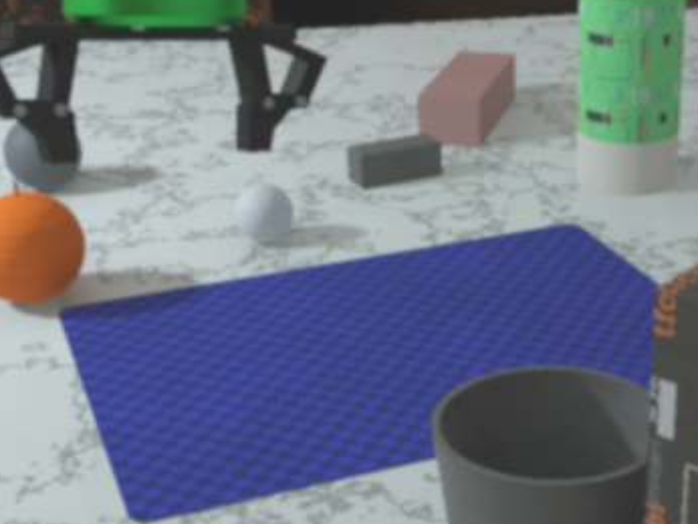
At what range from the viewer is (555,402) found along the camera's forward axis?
1.764ft

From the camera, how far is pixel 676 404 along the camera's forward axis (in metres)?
0.389

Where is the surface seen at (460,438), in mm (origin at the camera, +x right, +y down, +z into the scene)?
(42, 67, 525)

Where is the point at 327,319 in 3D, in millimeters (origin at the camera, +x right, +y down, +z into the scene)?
(-13, 35, 840)

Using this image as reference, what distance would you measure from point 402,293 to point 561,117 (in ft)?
1.274

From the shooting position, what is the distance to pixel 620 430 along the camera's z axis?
0.526 meters

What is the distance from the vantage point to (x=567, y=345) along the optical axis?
791 mm

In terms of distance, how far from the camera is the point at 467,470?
1.551 ft

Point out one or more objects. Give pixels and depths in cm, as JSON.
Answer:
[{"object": "block", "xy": [467, 97], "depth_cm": 111.9}, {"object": "ball", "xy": [263, 212], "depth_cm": 93.9}]

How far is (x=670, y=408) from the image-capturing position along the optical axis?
0.391 metres

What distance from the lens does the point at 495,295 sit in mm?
861

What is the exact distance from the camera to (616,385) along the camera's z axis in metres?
0.524
